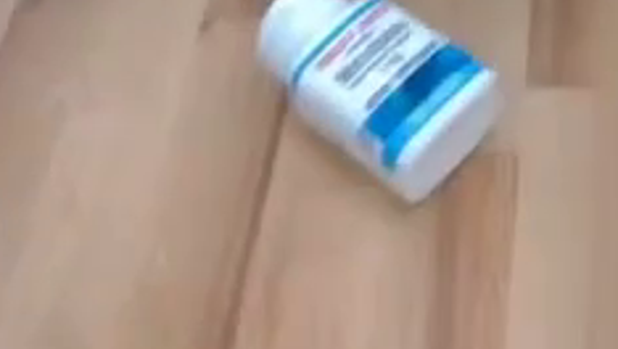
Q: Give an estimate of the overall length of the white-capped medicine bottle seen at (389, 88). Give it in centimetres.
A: Best guess, 9.0 cm.
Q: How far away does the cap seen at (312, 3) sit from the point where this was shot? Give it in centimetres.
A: Estimated at 31.2 cm.
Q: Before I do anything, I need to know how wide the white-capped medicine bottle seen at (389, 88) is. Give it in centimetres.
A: Looks like 5.1 cm.
